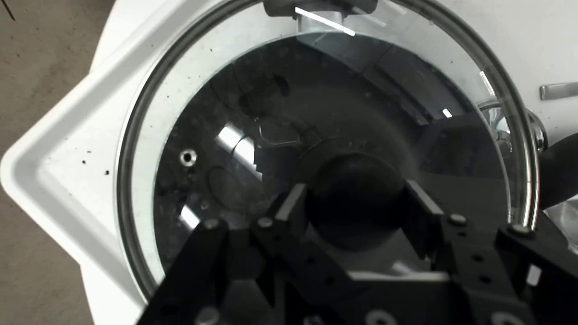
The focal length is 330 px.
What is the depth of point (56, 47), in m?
1.080
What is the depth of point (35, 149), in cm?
31.7
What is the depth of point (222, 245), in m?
0.109
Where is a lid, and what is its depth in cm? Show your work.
Position in the image: (319, 94)
Opposite edges: (120, 156), (526, 117)
Size in the image = √((526 − 120)² + (156 − 117)²) = 408 px
Actual size ≈ 25.0 cm
Distance from the camera = focal length × actual size ÷ size in the image = 330 × 25.0 ÷ 408 = 20.2 cm
